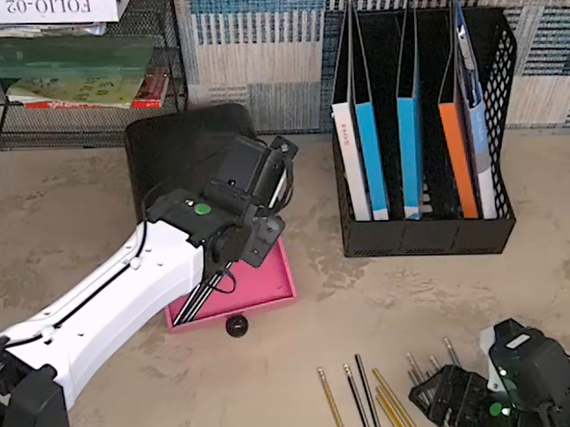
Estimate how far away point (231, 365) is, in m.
0.956
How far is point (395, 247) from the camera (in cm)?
105.0
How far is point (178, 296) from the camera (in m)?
0.596
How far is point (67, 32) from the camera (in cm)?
83.0
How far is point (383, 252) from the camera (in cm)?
105.8
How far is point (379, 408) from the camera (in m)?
0.908
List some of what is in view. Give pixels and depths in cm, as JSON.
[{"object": "black mesh wire shelf", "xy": [20, 85], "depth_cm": 101.6}, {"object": "green book", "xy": [115, 55], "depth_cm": 104.5}, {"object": "orange folder", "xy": [448, 112], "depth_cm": 86.7}, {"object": "white binder", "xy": [347, 136], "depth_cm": 88.2}, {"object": "black mesh file holder", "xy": [492, 29], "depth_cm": 105.2}, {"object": "teal folder", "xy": [410, 102], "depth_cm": 84.2}]
